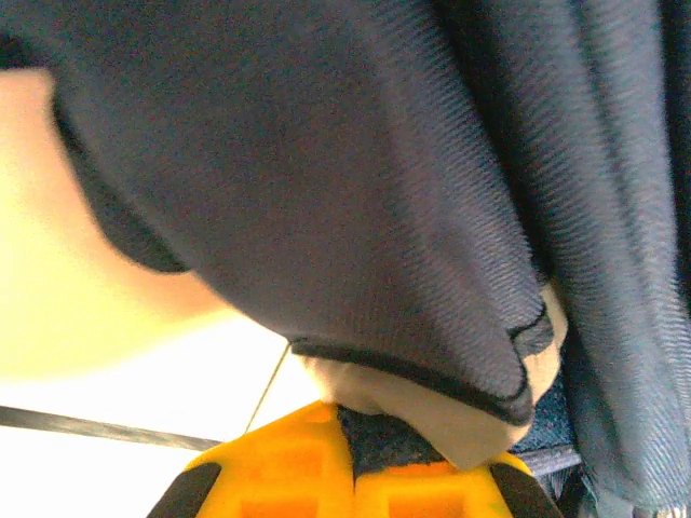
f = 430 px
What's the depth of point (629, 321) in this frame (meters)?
about 0.073 meters

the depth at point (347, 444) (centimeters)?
about 6.8 centimeters

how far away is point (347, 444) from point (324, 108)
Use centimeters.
about 5.3 centimeters

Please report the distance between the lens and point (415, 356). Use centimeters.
about 7.2 centimeters

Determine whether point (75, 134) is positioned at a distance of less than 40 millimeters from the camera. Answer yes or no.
no

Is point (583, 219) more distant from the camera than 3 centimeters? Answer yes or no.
yes

